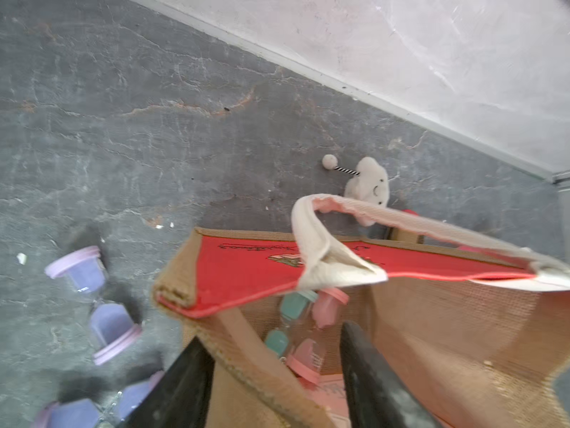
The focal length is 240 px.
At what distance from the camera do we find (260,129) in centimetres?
34.5

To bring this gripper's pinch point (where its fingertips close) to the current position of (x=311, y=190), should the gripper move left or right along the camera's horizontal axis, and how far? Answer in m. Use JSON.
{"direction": "right", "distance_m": 0.042}

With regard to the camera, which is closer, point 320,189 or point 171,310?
point 171,310

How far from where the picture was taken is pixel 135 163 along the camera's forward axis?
0.284 metres

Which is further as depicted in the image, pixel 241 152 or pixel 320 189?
pixel 320 189

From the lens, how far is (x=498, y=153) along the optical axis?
52.6 cm

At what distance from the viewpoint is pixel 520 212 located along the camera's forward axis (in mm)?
524

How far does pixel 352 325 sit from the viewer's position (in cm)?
8.9

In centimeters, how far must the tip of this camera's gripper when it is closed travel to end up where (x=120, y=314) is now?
22.6

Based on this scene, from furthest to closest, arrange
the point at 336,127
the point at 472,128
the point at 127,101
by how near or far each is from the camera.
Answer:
the point at 472,128 > the point at 336,127 > the point at 127,101

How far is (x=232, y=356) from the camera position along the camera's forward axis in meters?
0.078

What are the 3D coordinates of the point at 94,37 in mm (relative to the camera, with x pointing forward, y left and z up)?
(286, 240, 208)

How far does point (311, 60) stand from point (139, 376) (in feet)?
1.499

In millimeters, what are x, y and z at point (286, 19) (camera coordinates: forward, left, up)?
(324, -2, 254)

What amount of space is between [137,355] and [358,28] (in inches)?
18.61

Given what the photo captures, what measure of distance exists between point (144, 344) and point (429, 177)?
0.500 metres

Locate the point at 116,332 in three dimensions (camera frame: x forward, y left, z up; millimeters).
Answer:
(235, 166, -109)

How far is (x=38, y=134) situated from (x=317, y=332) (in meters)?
0.392

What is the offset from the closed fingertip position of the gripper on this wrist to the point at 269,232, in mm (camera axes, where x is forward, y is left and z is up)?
(231, 19, 24)

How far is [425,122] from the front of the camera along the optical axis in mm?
463

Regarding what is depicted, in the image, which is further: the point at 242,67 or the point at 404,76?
the point at 404,76

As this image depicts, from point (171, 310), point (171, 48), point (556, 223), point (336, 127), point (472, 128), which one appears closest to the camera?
point (171, 310)

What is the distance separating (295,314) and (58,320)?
253 millimetres

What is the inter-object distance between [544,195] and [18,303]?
0.929 meters

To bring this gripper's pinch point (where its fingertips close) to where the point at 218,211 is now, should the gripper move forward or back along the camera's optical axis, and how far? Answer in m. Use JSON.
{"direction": "forward", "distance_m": 0.213}

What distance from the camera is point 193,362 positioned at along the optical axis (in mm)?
73

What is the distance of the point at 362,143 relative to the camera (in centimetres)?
40.4
